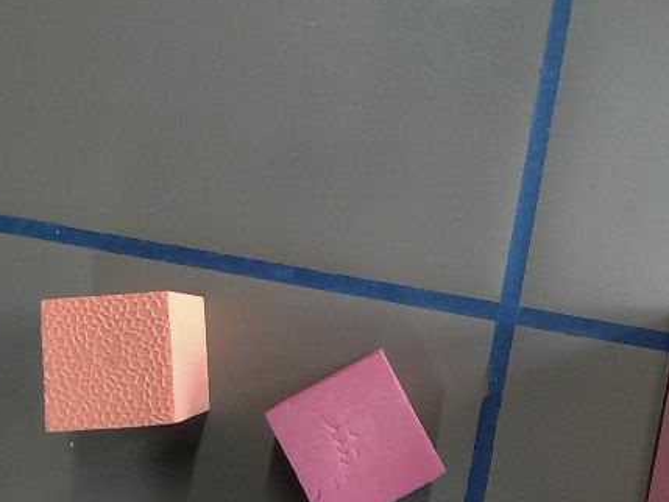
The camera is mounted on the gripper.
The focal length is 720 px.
### What's the distance from my viewpoint to the surface at (144, 137)? Answer in m.
About 0.398 m.

### Distance of the surface at (633, 251) from camera < 0.2 m? True or false?
false

### Find the distance between the surface at (198, 303) and the camera. Answer in m.
Its depth is about 0.374 m.

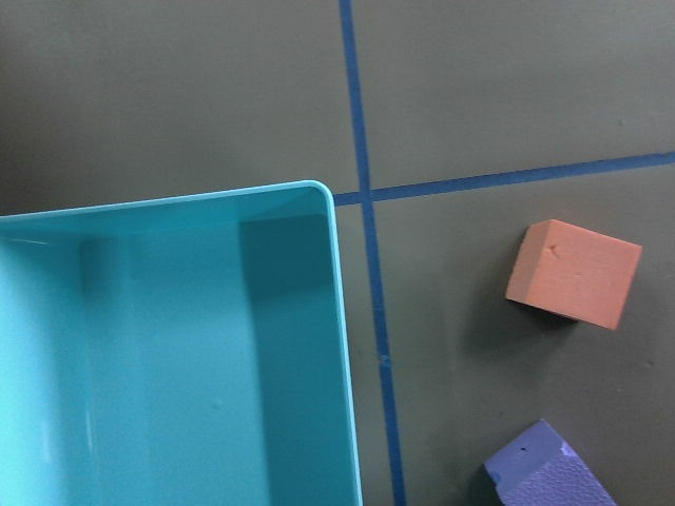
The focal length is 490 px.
### What's the distance from my viewpoint to the surface at (361, 16)? Answer in m.
About 0.404 m.

### Distance of the surface at (274, 36) from camera < 0.6 m? True or false?
true

### Find the distance between the surface at (581, 298) and the camera. Answer in m.
Its depth is about 0.332 m.

